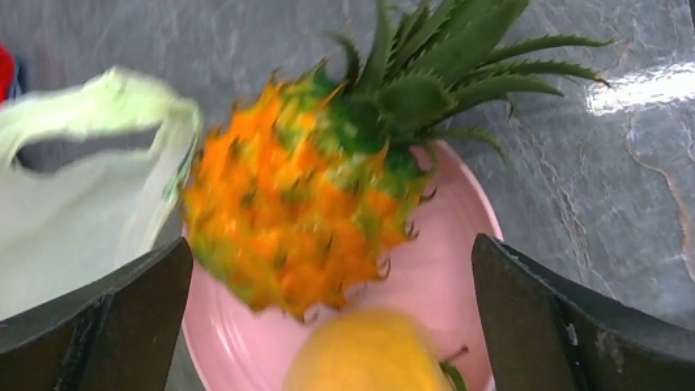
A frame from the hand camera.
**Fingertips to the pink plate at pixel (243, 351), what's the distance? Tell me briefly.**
The fingertips are 19 cm from the pink plate.

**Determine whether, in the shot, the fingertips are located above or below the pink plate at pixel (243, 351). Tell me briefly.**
The fingertips appear above the pink plate at pixel (243, 351) in the shot.

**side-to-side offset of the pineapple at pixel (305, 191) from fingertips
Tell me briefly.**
I'd say 1 cm to the left.

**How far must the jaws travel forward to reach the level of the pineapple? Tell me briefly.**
4 cm in the pointing direction.

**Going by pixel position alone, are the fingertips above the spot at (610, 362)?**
Yes.

